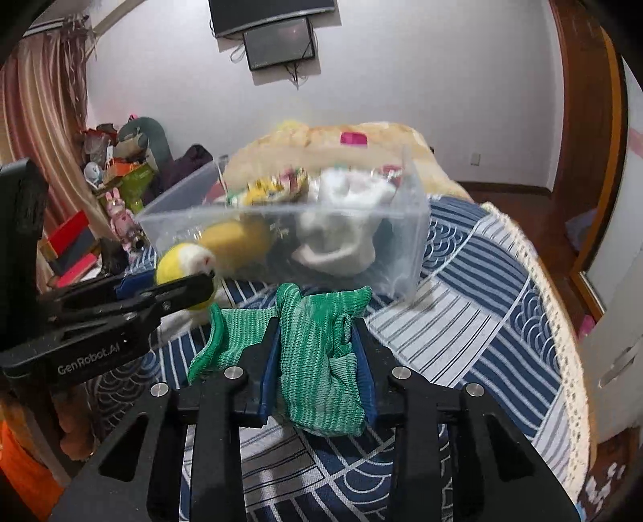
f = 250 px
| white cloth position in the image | <342, 237> |
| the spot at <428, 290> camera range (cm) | 18 |
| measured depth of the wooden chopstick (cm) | not in view |
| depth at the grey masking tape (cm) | not in the image |
